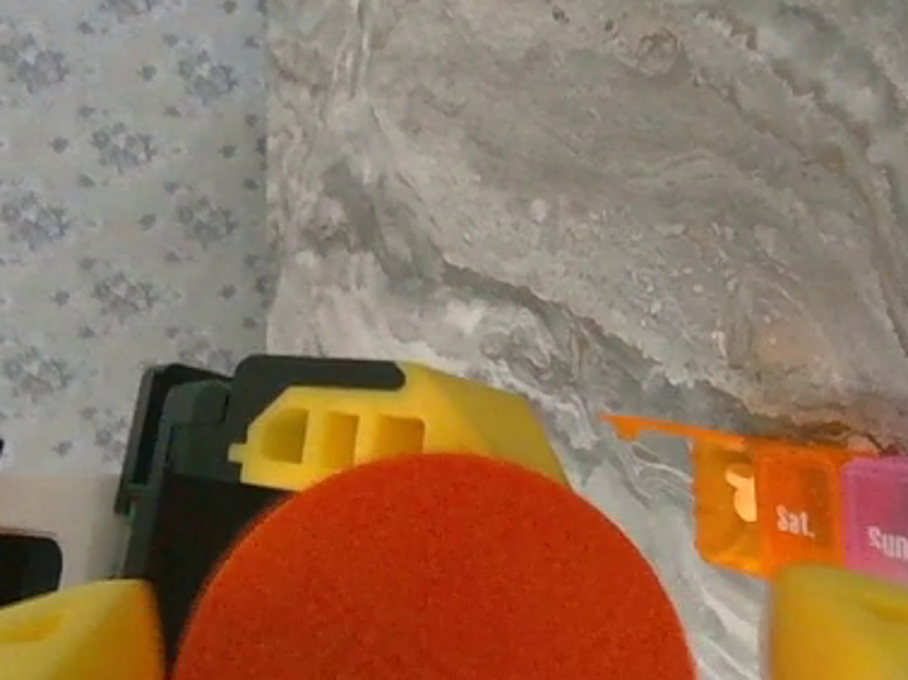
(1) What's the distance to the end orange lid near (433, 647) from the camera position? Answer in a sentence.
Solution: The end orange lid near (433, 647) is at a depth of 0.08 m.
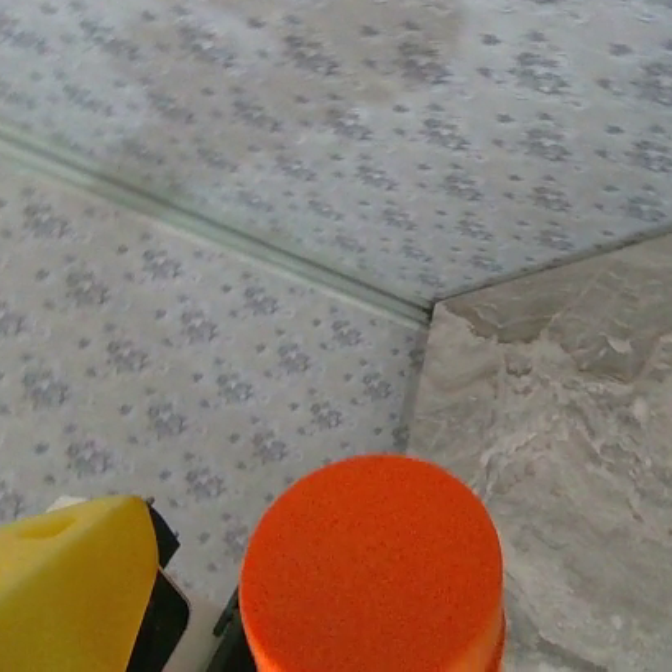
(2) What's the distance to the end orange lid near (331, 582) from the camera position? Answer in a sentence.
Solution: The end orange lid near (331, 582) is at a depth of 0.12 m.
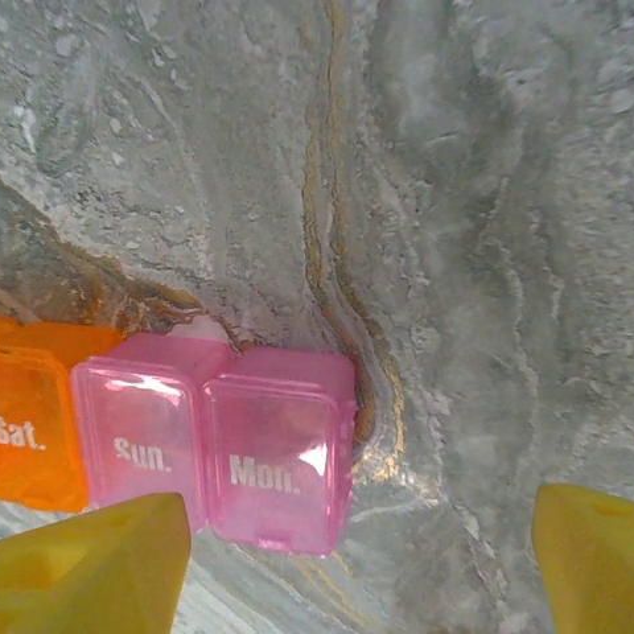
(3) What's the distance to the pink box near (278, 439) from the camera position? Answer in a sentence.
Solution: The pink box near (278, 439) is at a depth of 0.10 m.
